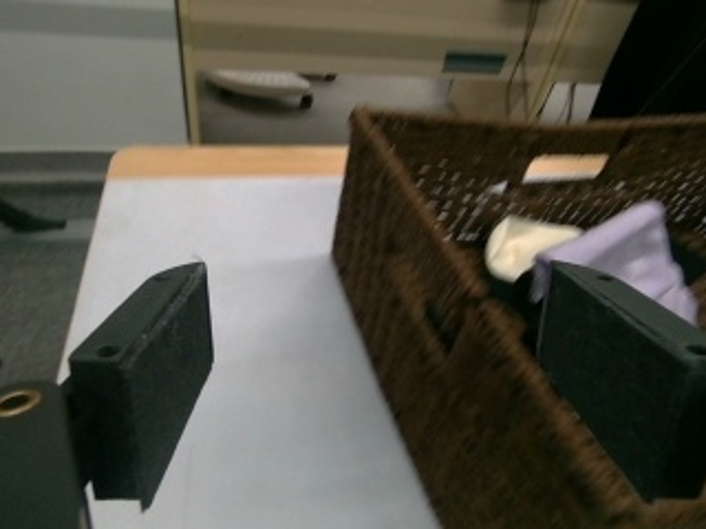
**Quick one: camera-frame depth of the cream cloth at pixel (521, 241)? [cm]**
around 39.5 centimetres

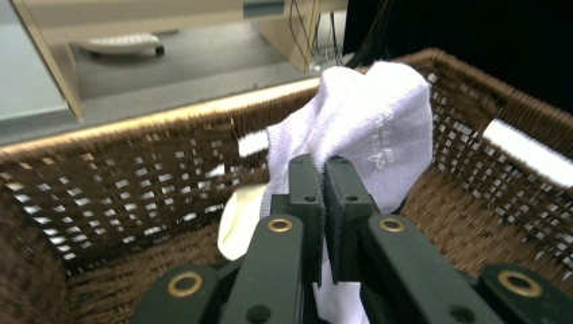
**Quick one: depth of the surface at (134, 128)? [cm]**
around 18.7 centimetres

